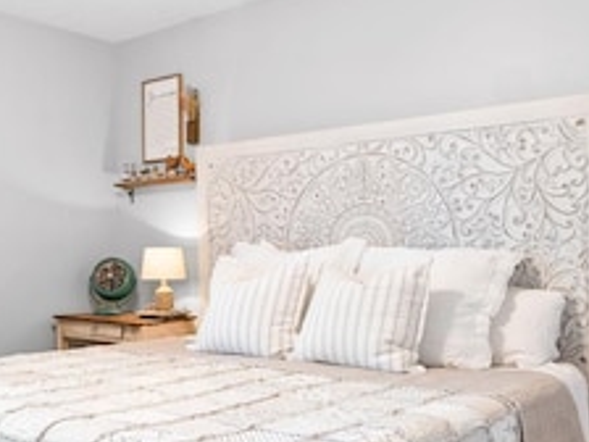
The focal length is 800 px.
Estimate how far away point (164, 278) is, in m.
4.504
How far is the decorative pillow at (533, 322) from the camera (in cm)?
300.2
